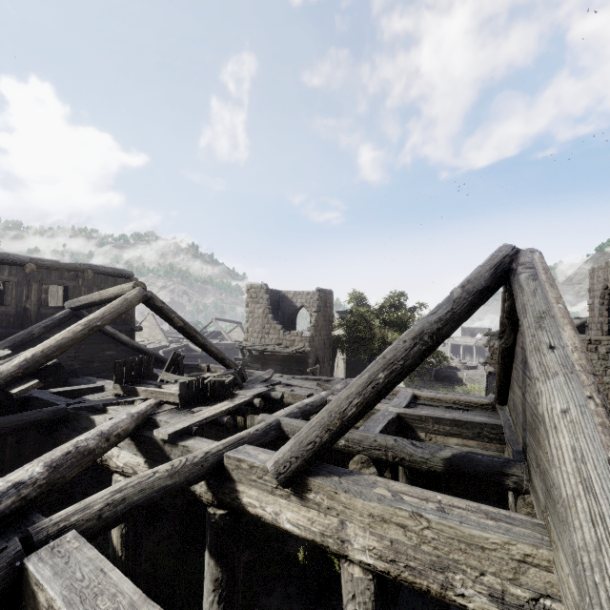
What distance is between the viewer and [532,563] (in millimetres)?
2861

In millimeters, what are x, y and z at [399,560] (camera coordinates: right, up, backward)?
(1035, -2794, -3330)

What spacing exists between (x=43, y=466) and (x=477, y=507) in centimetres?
495

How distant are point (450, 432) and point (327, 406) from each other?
4.09 metres

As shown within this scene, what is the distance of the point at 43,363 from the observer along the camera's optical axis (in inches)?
266

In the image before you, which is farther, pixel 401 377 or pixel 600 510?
pixel 401 377

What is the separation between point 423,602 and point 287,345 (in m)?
19.4

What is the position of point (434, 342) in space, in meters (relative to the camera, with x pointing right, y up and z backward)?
(1.80, -0.53, -4.26)

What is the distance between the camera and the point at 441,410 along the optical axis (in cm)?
805

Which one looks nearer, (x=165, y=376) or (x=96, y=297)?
(x=165, y=376)

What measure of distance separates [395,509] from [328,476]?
927 millimetres

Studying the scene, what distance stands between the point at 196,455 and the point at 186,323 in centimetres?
625

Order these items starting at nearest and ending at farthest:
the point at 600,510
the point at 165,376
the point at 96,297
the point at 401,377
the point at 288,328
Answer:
the point at 600,510 < the point at 401,377 < the point at 165,376 < the point at 96,297 < the point at 288,328

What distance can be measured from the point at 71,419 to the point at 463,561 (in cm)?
785

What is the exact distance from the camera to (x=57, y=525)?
2973 mm

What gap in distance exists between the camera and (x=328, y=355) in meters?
28.4

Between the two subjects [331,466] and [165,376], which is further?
[165,376]

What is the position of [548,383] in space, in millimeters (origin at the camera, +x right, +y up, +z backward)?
(2012, -650, -2520)

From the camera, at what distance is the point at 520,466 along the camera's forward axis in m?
4.35

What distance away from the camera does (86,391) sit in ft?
30.6

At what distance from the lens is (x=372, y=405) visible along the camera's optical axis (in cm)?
416

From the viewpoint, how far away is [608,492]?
1.76 meters

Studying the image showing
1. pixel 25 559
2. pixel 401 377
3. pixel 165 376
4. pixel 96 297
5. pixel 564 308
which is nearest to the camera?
pixel 25 559
